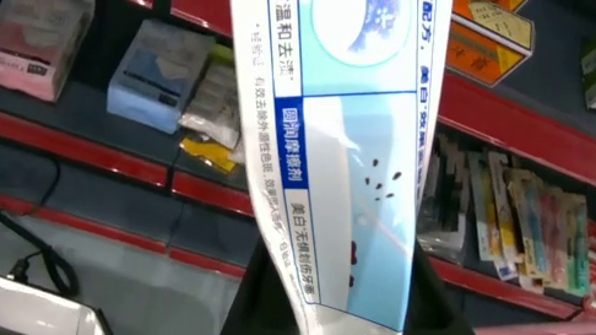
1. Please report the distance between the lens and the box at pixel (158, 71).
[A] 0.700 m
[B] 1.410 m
[A] 0.700 m
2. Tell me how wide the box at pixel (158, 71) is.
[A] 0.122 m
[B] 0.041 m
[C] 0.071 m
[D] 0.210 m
[A] 0.122 m
